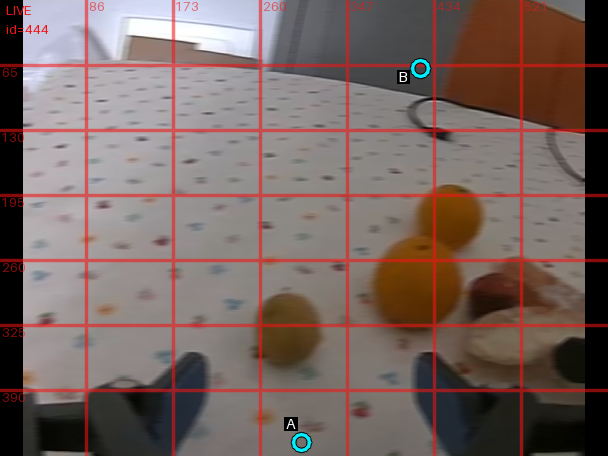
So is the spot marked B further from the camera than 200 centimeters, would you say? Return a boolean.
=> False
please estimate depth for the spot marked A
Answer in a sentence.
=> The camera sees the spot marked A at a depth of 16.1 centimeters.
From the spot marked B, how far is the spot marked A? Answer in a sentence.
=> The actual distance between the spot marked B and the spot marked A is close to 173.8 centimeters.
